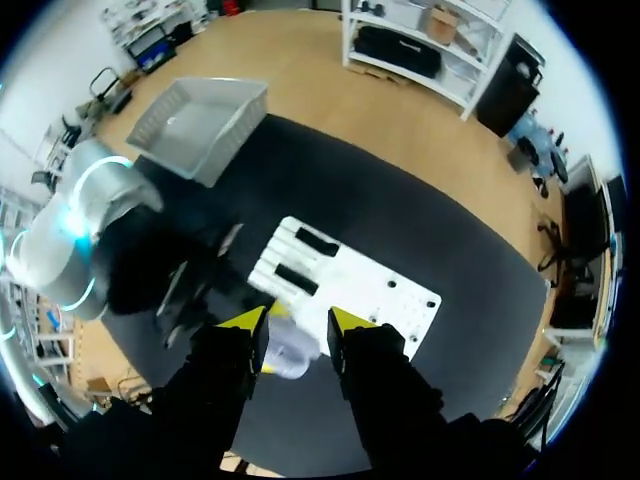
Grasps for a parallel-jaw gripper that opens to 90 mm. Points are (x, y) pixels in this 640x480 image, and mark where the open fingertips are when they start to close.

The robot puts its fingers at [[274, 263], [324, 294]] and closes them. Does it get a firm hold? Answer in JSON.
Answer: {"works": true}

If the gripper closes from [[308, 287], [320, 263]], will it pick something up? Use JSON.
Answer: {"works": false, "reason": "finger_hits_object"}

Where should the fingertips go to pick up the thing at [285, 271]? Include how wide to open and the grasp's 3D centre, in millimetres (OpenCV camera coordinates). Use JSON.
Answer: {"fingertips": [[291, 291], [304, 268]], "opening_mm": 40, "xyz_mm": [-12, 69, 313]}

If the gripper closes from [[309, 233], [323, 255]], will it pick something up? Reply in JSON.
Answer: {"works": false, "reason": "too_narrow"}

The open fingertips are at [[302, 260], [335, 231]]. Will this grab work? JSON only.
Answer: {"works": true}

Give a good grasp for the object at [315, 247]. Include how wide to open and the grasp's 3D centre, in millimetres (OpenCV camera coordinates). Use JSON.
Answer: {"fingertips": [[310, 255], [323, 233]], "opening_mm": 40, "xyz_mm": [16, 16, 319]}

